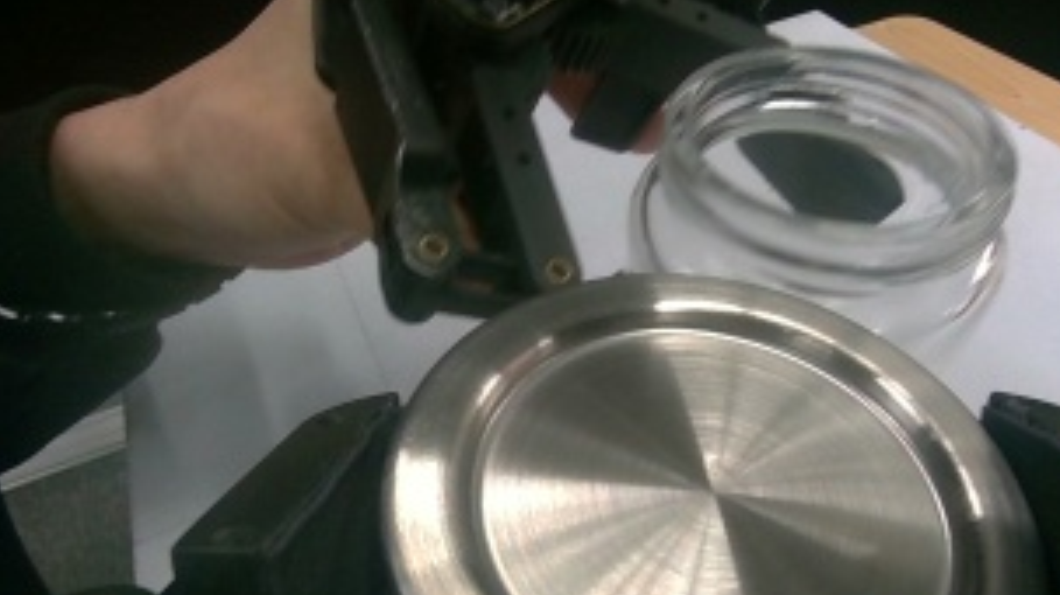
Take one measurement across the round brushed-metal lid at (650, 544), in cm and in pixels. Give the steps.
Physical span: about 6.7 cm
Edge pixels: (386, 544), (1037, 544)
Apparent span = 1037 - 386 = 651 px
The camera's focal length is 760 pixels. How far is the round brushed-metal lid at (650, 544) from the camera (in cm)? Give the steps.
Depth = focal length * physical span / apparent span = 760 * 6.7 / 651 = 7.8 cm
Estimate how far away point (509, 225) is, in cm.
13.9
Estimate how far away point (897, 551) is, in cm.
7.8
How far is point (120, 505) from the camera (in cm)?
110.9
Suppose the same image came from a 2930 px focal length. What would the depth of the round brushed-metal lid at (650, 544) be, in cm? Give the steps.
Depth = focal length * physical span / apparent span = 2930 * 6.7 / 651 = 30.2 cm
